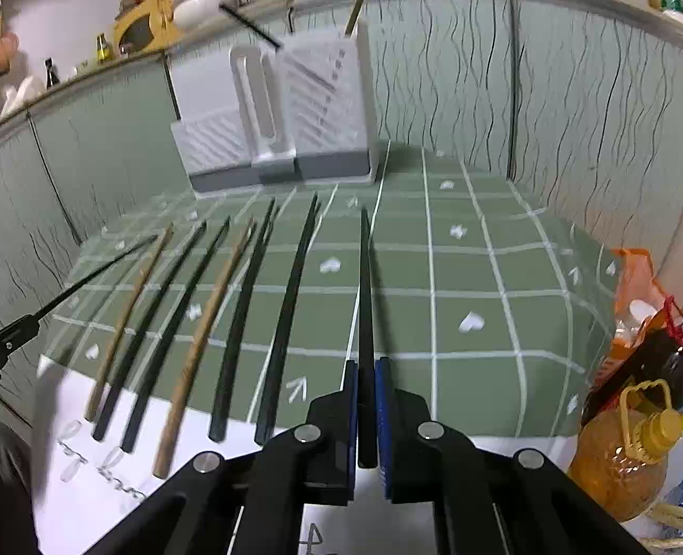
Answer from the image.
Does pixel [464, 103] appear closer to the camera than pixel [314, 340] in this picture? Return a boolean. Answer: false
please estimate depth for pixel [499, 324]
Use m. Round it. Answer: 0.18 m
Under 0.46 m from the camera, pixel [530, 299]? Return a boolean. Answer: true
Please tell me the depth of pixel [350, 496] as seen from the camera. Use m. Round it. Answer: 0.06 m
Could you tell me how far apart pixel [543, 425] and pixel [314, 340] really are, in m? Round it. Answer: 0.15 m
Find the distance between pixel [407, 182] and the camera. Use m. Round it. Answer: 0.34 m
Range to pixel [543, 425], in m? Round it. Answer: 0.14 m
